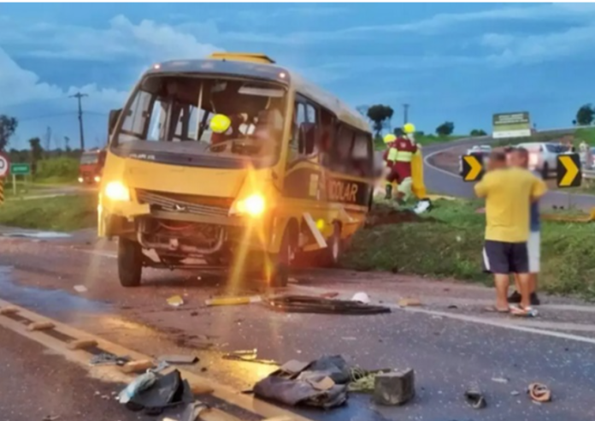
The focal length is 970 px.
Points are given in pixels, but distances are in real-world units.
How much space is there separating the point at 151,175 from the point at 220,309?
1.95 meters

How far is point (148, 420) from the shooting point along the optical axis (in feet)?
18.7

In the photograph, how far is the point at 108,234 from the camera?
37.3 feet

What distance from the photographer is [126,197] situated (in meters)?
11.2

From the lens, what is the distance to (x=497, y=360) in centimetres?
739

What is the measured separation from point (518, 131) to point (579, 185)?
1.17m

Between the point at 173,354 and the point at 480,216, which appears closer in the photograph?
the point at 173,354

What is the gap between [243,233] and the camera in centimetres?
1101

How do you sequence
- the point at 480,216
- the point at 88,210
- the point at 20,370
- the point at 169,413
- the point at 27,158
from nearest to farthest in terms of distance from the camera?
the point at 169,413
the point at 20,370
the point at 480,216
the point at 88,210
the point at 27,158

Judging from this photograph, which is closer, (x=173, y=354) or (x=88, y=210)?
(x=173, y=354)

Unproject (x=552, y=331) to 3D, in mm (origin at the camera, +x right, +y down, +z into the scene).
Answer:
(2266, 1074, 8633)

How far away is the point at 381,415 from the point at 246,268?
21.7 ft

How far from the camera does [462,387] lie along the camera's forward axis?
6516mm

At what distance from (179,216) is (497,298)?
3.64 m

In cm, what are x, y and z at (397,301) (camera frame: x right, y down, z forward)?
(109, 100, 1065)

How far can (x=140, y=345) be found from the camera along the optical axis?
7.96 meters

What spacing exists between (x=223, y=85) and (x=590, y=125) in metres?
15.7

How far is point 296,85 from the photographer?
11.9m

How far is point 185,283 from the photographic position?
12.5 metres

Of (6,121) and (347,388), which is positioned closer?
(347,388)

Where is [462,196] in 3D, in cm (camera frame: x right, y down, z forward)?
(443, -38, 2606)

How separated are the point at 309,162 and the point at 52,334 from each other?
4943 mm

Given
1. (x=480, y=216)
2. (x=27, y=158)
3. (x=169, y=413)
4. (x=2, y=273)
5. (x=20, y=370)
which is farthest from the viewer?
(x=27, y=158)
